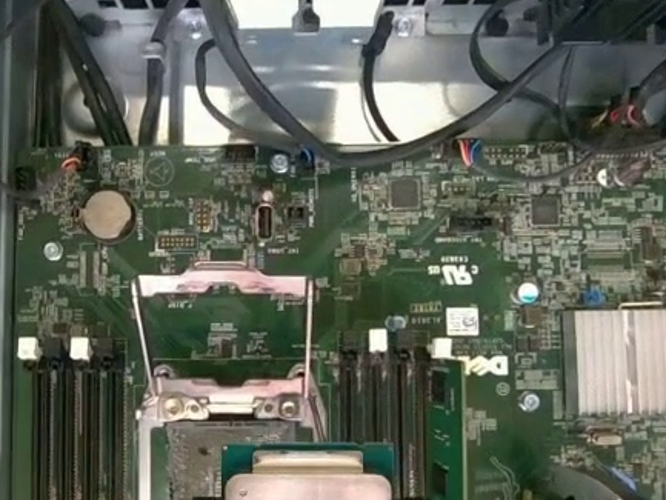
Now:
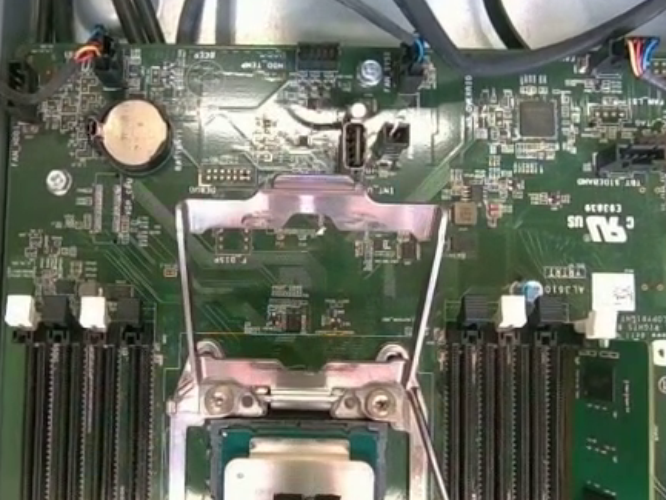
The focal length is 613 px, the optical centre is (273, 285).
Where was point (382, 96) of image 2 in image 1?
[289, 180]
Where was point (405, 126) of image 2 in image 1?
[302, 207]
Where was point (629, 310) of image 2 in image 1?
[474, 334]
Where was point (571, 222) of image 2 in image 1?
[431, 270]
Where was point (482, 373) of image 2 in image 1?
[364, 383]
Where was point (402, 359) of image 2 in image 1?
[303, 376]
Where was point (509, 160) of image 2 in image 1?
[384, 226]
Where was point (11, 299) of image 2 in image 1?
[21, 340]
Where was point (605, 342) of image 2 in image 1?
[442, 360]
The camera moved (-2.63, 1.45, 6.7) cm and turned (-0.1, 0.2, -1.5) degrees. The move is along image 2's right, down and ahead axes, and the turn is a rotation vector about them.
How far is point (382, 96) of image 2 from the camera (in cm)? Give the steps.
In image 1: (289, 180)
Lens distortion: small
Corrected for the turn = (289, 180) rotated by (0.1, -0.2, 1.5) degrees = (290, 179)
Disparity in x = 290 − 382 = -92 px
Pixels from centre = 290 − 273 = 17 px
Depth = (focal length × move right − pixels from centre × move ahead) ÷ disparity = (613 × (-2.63) − 17 × 6.7) ÷ (-92) = (-1612.19 − 113.9) ÷ (-92) = -1726.09 ÷ (-92) = 18.8 cm
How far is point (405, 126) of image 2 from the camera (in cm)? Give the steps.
In image 1: (302, 207)
Lens distortion: small
Corrected for the turn = (302, 207) rotated by (0.1, -0.2, 1.5) degrees = (302, 207)
Disparity in x = 302 − 405 = -103 px
Pixels from centre = 302 − 273 = 29 px
Depth = (focal length × move right − pixels from centre × move ahead) ÷ disparity = (613 × (-2.63) − 29 × 6.7) ÷ (-103) = (-1612.19 − 194.3) ÷ (-103) = -1806.49 ÷ (-103) = 17.5 cm
